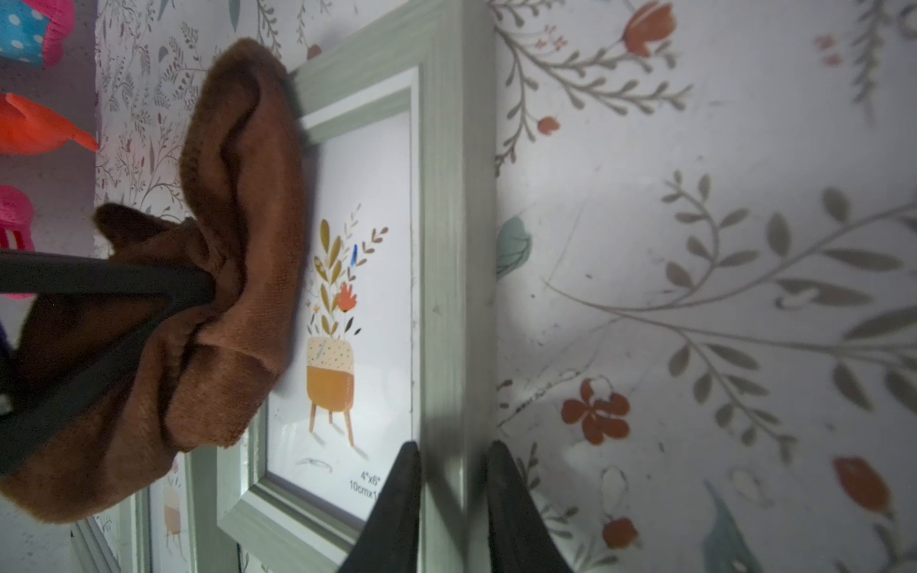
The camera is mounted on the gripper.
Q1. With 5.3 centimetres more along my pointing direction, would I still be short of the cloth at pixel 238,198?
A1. yes

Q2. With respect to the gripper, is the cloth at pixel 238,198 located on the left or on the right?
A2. left

